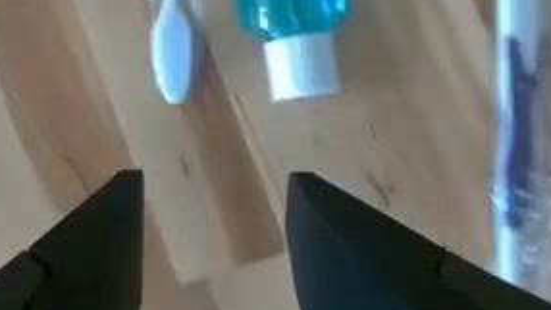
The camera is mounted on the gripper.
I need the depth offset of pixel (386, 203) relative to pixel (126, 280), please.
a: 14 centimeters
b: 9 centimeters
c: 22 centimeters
a
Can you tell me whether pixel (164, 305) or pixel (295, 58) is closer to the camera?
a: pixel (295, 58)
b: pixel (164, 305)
a
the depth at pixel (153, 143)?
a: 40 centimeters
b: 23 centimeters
b
